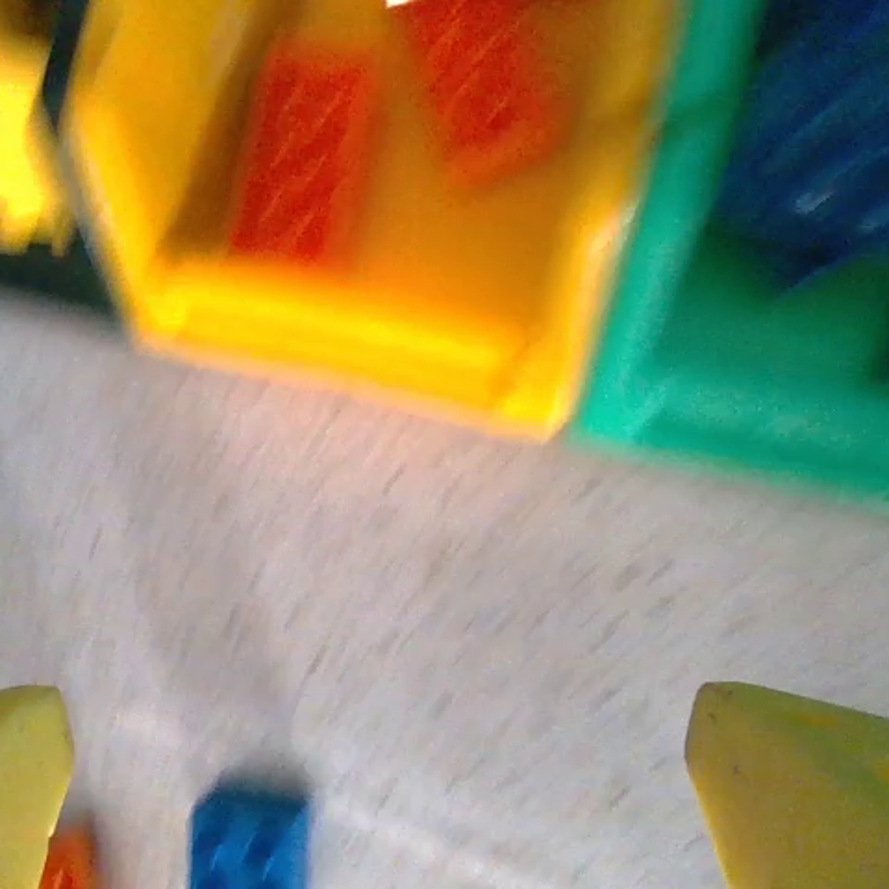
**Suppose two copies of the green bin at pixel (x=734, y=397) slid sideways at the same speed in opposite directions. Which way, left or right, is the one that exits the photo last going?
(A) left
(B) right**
(A)

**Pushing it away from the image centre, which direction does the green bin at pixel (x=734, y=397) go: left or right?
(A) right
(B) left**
(A)

